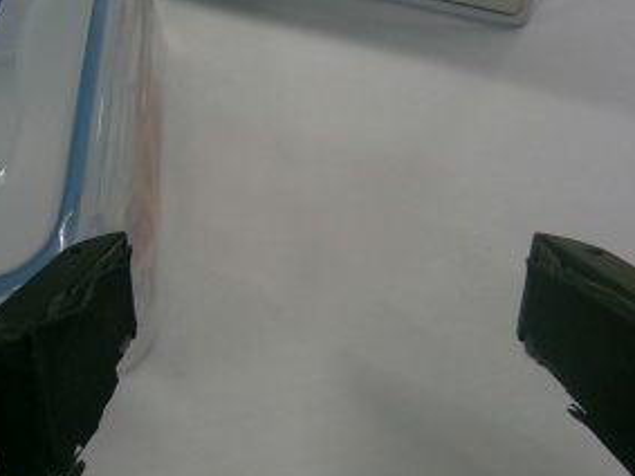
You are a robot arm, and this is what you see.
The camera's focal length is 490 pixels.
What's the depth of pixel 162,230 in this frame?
18.5 centimetres
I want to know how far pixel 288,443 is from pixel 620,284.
10.2 centimetres
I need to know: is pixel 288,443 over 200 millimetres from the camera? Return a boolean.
false
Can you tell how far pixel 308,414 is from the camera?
14.8 centimetres
